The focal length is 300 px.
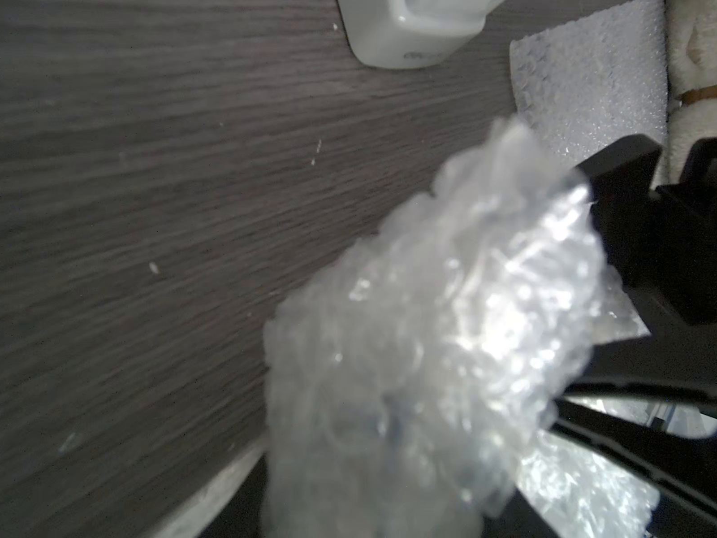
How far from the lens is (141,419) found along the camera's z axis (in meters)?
0.082

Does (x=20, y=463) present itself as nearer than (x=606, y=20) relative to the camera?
Yes

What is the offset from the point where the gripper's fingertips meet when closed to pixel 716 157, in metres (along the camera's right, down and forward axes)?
(0.130, -0.087, 0.010)

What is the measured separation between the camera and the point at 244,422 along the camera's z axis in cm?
9.8

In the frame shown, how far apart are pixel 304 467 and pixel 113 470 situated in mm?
55

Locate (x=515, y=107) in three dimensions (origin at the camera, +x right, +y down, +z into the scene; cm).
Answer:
(8.9, -8.6, 16.5)

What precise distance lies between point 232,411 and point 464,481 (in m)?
0.070

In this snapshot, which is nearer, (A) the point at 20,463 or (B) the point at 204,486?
(A) the point at 20,463

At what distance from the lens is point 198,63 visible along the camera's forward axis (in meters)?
0.080

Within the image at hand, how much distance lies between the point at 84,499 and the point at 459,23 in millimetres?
168

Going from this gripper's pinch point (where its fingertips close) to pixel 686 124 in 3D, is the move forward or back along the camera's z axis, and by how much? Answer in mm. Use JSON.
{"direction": "forward", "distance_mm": 218}

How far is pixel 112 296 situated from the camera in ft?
0.249

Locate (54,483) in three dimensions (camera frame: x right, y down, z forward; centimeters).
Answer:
(-7.1, 4.7, 7.4)

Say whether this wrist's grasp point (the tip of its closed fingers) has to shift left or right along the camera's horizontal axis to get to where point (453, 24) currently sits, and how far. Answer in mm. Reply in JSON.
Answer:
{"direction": "right", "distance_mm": 29}

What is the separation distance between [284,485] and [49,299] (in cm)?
6.5

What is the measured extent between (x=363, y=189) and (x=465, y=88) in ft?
0.253

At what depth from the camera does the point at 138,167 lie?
0.248 feet

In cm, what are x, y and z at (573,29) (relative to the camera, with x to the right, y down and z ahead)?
(14.4, -15.1, 19.2)

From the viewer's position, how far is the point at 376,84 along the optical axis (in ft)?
0.368

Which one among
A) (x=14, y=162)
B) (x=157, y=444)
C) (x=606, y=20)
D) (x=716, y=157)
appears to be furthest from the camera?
(x=606, y=20)

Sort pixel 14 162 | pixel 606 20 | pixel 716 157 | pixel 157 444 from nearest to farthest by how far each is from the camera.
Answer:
pixel 14 162, pixel 157 444, pixel 716 157, pixel 606 20

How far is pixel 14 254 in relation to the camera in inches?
2.60

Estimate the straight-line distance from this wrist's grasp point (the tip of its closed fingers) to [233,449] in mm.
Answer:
43

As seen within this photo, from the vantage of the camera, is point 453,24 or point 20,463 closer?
point 20,463

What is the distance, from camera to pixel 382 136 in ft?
0.378

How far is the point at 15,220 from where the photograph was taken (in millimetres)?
66
